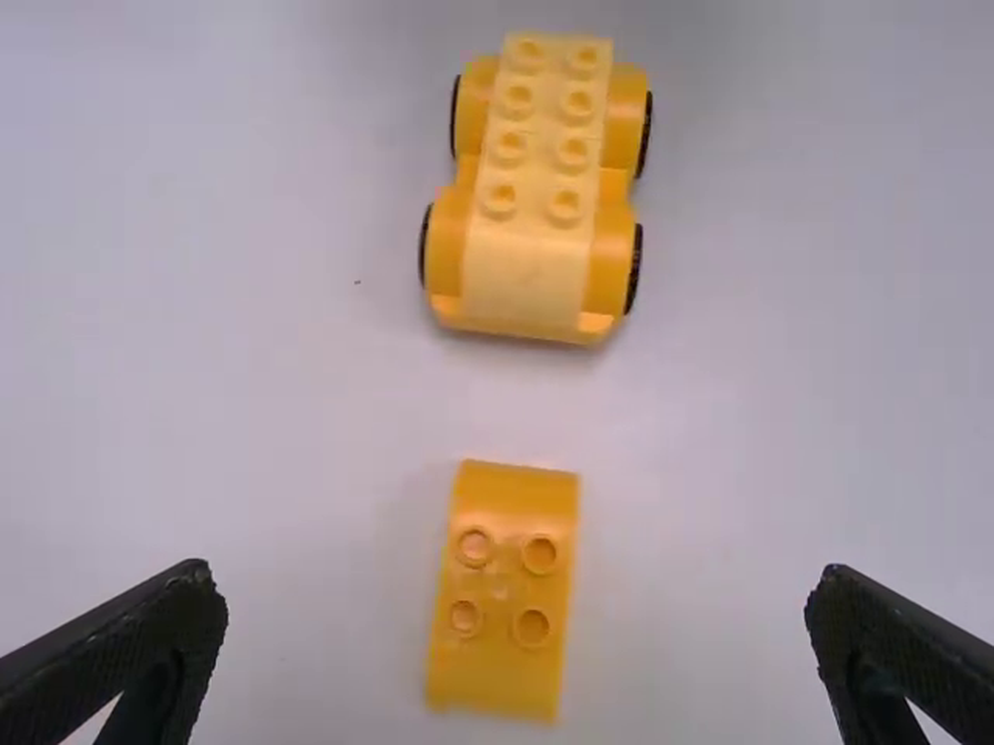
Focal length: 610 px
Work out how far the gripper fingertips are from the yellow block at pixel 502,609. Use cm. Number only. 5.0
